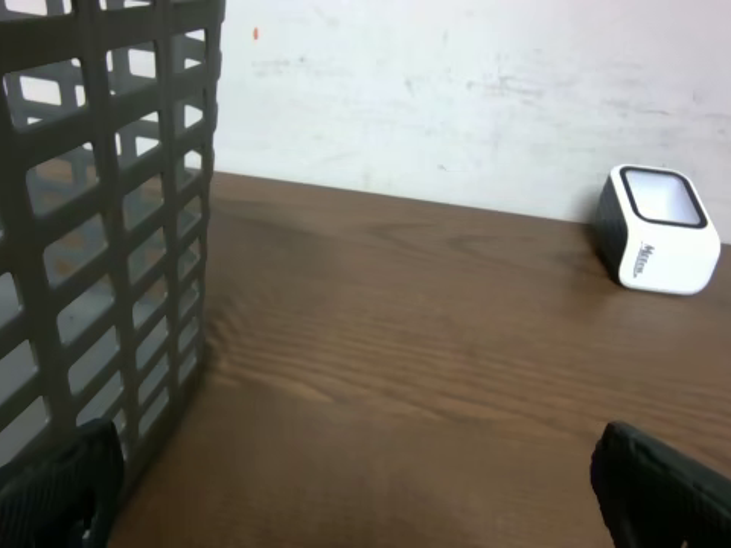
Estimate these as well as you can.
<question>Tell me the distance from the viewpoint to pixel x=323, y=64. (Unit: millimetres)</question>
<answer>550 millimetres from the camera.</answer>
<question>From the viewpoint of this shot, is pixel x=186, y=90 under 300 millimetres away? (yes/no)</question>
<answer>Yes</answer>
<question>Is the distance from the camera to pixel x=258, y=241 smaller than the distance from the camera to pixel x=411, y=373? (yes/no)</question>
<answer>No</answer>
